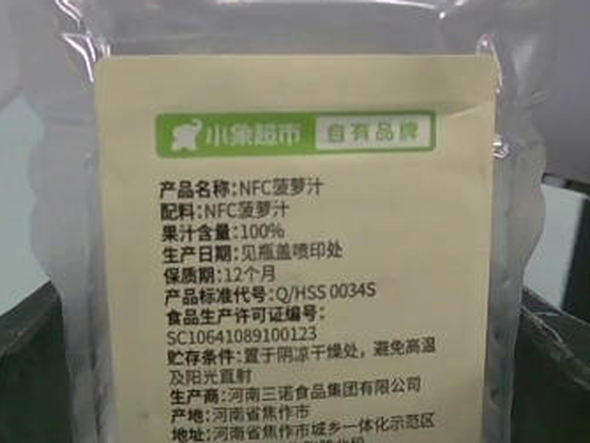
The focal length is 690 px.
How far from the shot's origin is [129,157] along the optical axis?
0.089 meters

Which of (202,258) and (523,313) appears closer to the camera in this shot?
(202,258)

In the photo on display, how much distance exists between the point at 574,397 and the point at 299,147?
0.159ft

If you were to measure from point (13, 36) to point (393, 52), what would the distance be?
2.942ft

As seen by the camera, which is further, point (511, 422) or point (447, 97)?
point (511, 422)

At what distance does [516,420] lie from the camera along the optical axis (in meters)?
0.114

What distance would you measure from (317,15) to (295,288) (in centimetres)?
3.7

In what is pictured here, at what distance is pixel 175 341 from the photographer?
0.094 m

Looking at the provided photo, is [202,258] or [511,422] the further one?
[511,422]

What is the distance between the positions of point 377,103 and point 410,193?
0.013 metres

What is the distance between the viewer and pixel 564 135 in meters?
0.763

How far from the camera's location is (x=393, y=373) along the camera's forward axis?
98 millimetres

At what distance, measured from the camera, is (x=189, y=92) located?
0.088 m

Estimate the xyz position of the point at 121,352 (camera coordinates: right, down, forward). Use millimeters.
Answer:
(-24, 18, 94)

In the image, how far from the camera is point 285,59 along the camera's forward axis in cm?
8.9

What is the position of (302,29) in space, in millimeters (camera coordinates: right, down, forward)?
(1, -26, 91)

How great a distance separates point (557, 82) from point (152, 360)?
28.18 inches

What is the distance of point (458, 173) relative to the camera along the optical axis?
0.093 m

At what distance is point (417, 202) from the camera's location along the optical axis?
9.4 cm

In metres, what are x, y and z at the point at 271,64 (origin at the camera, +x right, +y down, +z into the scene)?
(-0.003, -0.021, 0.089)
